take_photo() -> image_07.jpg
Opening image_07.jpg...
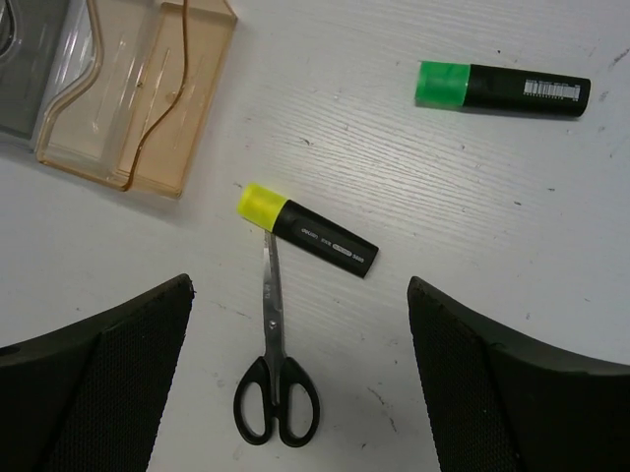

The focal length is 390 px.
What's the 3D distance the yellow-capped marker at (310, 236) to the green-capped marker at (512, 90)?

16.1 centimeters

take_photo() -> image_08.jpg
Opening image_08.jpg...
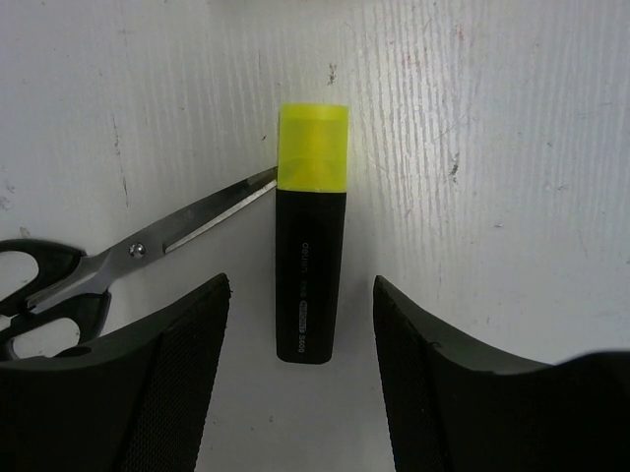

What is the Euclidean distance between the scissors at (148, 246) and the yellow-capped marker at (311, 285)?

7.3 centimeters

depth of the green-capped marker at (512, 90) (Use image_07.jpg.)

24.4 centimeters

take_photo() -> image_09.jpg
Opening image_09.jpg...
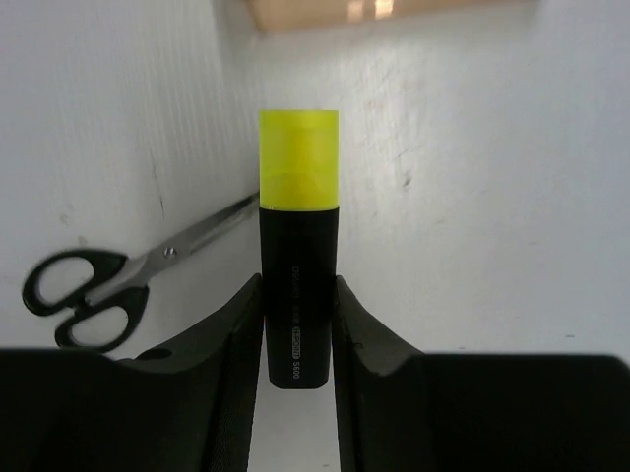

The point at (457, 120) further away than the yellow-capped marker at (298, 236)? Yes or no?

Yes

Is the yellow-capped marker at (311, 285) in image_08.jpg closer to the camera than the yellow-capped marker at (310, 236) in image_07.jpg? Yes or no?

Yes

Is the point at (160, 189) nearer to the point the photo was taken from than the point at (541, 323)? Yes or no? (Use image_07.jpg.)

No

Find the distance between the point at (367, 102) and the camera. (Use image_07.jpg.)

27.6 centimeters

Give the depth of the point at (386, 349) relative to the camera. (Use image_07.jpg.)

26.7 centimeters

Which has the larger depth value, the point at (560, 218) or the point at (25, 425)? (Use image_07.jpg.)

The point at (560, 218)

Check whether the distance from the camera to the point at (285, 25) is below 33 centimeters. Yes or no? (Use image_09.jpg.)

Yes

